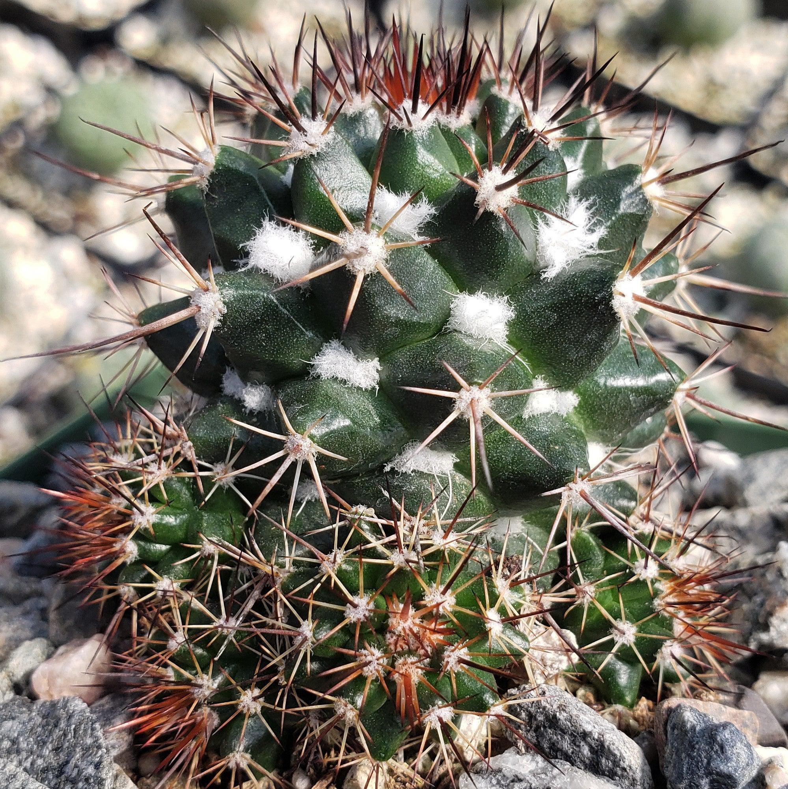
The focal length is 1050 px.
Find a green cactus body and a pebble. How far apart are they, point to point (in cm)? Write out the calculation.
Green cactus body: pixel (402, 423), depth ~ 9.2 cm
Pebble: pixel (708, 709), depth ~ 9.7 cm
Gap across the image ~ 3.9 cm
Depth gap = 9.7 - 9.2 = 0.5 cm
Total distance = sqrt(gap across the image**2 + depth gap**2) = sqrt(3.9**2 + 0.5**2) = 3.9 cm
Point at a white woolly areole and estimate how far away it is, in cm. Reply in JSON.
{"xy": [567, 237], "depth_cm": 9.2}
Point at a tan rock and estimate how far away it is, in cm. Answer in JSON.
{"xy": [74, 670], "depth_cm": 10.3}
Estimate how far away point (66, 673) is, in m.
0.103
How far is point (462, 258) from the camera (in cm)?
8.9
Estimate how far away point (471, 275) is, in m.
0.090
